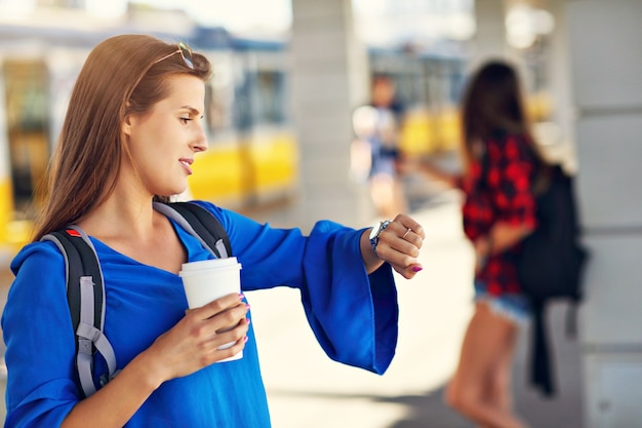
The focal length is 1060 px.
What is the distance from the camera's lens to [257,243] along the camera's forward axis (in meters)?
1.97

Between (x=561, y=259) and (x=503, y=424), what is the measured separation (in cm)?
73

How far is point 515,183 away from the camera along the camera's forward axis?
4.36 metres

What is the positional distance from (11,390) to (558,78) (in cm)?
2595

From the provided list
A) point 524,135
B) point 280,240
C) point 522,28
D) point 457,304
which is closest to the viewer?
point 280,240

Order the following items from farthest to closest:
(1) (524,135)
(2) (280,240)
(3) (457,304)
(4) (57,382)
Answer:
1. (3) (457,304)
2. (1) (524,135)
3. (2) (280,240)
4. (4) (57,382)

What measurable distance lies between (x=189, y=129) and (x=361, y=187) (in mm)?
11861

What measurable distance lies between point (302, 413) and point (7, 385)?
14.2 ft

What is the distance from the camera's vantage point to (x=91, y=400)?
160cm

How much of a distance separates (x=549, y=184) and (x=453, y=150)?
79.5 feet

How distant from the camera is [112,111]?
1.73 meters

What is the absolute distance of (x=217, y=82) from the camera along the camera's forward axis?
17062 mm

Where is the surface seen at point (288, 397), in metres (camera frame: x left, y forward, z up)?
(0.19, 6.20, -1.07)

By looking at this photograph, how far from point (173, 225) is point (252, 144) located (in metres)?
16.0

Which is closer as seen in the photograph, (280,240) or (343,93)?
(280,240)

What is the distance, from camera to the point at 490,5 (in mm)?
17047

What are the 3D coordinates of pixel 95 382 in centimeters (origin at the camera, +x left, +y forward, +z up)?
(35, 164, -26)

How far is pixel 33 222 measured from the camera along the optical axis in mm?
1880

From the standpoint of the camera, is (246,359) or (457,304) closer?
(246,359)

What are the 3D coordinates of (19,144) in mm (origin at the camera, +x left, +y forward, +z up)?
(3888, 13719, 901)

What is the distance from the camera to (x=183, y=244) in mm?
1849

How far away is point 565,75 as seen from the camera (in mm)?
26172

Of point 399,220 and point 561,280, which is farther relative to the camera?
point 561,280
